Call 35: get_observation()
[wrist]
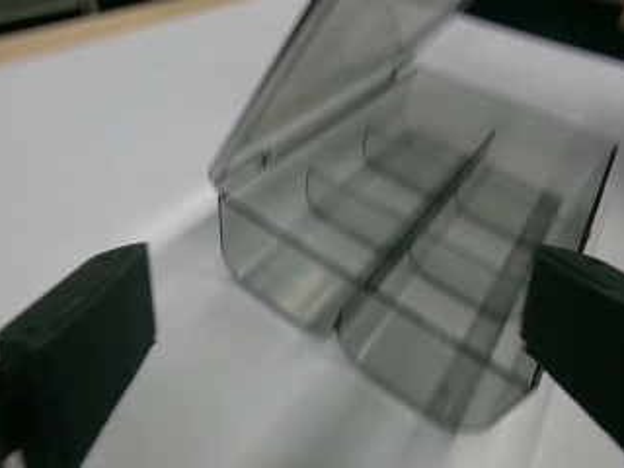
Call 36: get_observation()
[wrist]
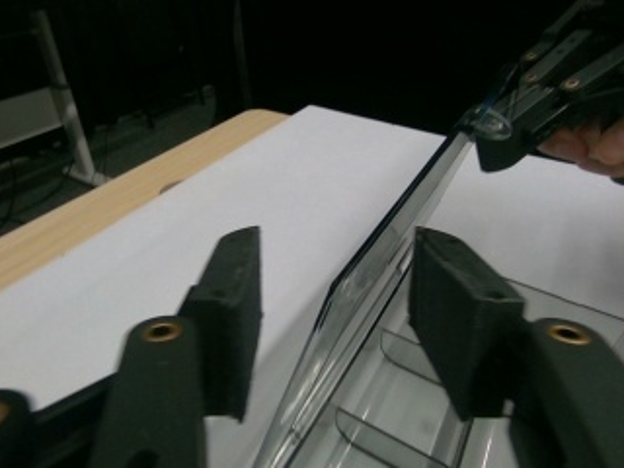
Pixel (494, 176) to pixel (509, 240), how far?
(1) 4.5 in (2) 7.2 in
1
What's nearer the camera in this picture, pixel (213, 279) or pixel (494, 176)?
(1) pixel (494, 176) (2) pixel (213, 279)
2
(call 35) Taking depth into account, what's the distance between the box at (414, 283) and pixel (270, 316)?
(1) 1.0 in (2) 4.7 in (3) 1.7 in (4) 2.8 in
4
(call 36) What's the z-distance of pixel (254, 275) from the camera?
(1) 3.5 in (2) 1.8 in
1
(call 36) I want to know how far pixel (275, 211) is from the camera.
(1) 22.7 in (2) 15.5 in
2
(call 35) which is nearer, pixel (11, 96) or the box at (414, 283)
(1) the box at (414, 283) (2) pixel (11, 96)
1
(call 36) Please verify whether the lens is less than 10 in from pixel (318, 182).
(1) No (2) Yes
1
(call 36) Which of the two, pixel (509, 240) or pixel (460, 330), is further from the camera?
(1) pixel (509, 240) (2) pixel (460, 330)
1
